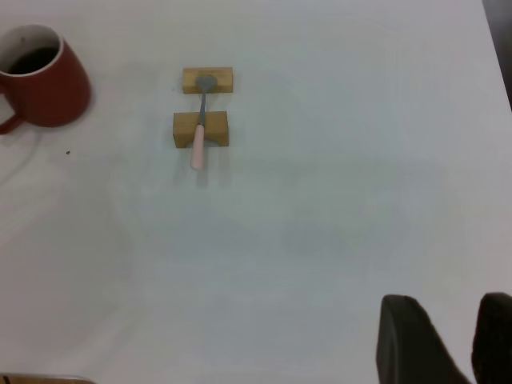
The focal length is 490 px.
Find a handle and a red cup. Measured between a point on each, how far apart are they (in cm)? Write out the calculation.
Handle: pixel (196, 160), depth ~ 52.2 cm
Red cup: pixel (49, 96), depth ~ 54.1 cm
Difference across the image ~ 17.9 cm
Depth difference = 54.1 - 52.2 = 1.9 cm
Straight-line distance = sqrt(difference across the image**2 + depth difference**2) = sqrt(17.9**2 + 1.9**2) = 18.0 cm
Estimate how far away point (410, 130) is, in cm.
58.8
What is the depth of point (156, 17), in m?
0.678
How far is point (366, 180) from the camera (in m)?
0.553
